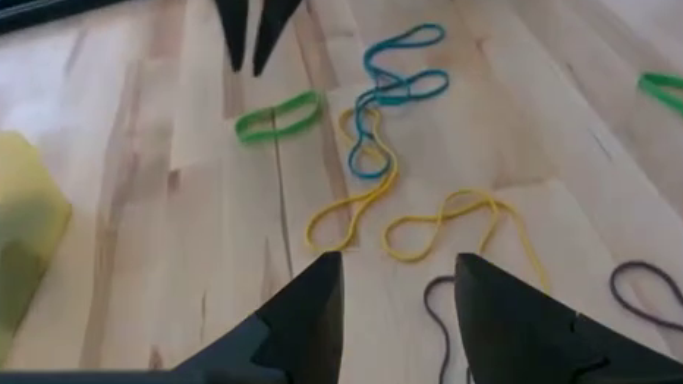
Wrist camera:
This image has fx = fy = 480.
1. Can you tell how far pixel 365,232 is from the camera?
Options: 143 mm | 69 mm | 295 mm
295 mm
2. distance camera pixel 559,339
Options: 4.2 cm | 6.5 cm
6.5 cm
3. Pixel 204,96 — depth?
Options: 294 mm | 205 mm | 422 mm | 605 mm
422 mm
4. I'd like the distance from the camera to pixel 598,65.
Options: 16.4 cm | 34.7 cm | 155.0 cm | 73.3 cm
34.7 cm
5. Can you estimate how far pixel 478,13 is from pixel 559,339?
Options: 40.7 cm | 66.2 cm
40.7 cm
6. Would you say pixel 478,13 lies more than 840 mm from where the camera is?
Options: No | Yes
No
